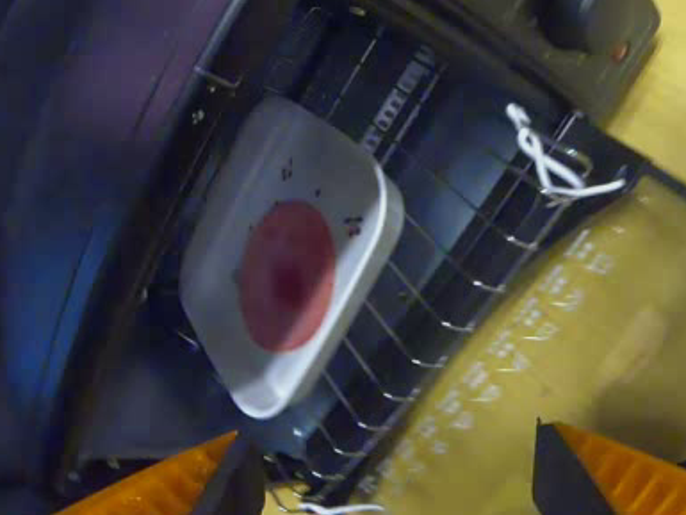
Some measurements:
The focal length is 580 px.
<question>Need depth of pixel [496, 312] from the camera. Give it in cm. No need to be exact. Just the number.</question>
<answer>26</answer>
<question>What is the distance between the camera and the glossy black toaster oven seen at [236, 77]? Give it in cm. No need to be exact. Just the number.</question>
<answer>13</answer>
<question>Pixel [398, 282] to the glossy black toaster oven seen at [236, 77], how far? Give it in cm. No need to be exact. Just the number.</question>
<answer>16</answer>
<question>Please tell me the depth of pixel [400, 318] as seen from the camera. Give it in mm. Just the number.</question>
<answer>265</answer>
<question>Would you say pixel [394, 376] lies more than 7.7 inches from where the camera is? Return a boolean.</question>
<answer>True</answer>
